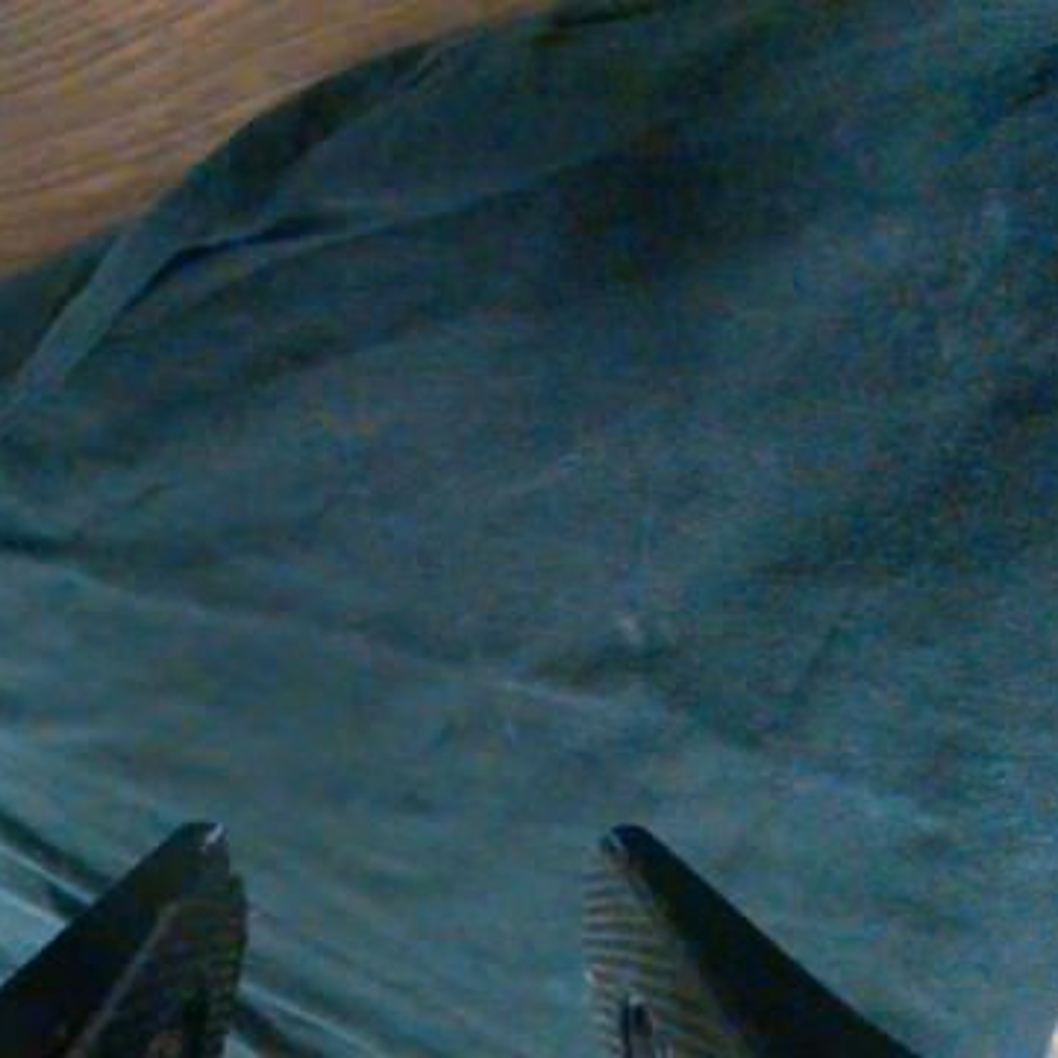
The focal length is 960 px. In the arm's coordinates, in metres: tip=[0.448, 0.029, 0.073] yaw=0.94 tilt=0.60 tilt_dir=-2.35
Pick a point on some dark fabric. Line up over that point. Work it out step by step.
Dark fabric: pixel (636, 442)
Going straight down, the gripper lands at: (682, 600)
Gap right in the picture ~ -0.010 m
Gap up in the picture ~ 0.026 m
Picture right, in the arm's axes = (cos(yaw), sin(yaw)) = (cos(0.94), sin(0.94)) = (0.590, 0.808)
Picture up, in the arm's axes = (-sin(yaw), cos(yaw)) = (-0.808, 0.590)
Move = gap right * picture right + gap up * picture up = -0.010 * (0.590, 0.808) + 0.026 * (-0.808, 0.590) = (-0.027, 0.007) m
Target = tip + move = (0.448, 0.029) + (-0.027, 0.007) = (0.421, 0.036) m
Length of the move = sqrt((-0.027)**2 + 0.007**2) = 0.028 m
Lined up before the move (within 0.02 m)? 0.028 >= 0.02, so no
